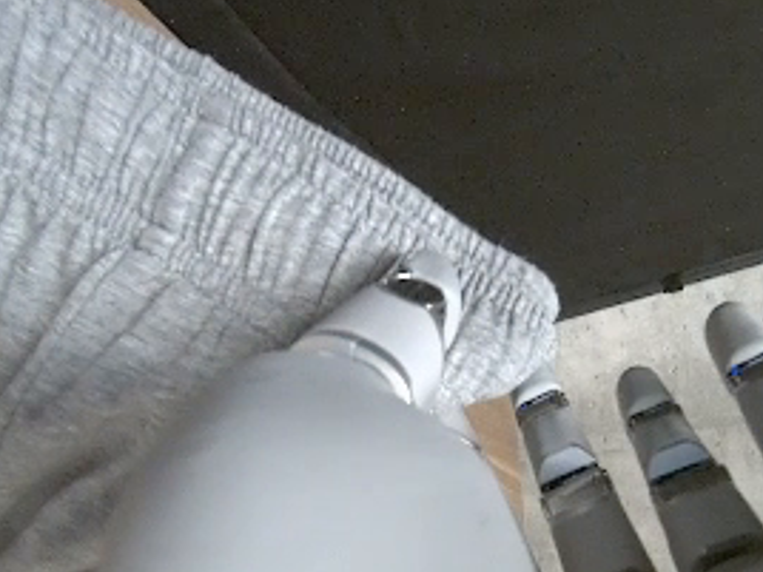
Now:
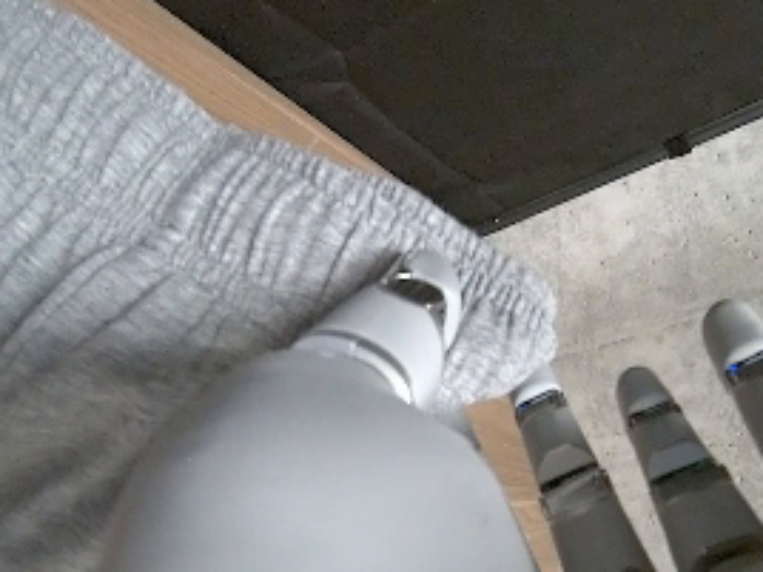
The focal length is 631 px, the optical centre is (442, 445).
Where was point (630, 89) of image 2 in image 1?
[637, 229]
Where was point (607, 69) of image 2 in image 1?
[619, 210]
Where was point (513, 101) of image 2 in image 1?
[536, 225]
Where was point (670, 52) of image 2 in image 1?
[673, 204]
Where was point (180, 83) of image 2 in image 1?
hidden
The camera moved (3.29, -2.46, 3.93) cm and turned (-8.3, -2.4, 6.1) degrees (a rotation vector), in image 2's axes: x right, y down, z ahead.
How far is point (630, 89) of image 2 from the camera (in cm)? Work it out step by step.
In image 1: (637, 229)
Lens distortion: small, but non-square pixels can throw off triangulation
Estimated depth ≈ 61.8 cm
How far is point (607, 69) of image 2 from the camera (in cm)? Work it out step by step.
In image 1: (619, 210)
Lens distortion: small, but non-square pixels can throw off triangulation
Estimated depth ≈ 57.8 cm
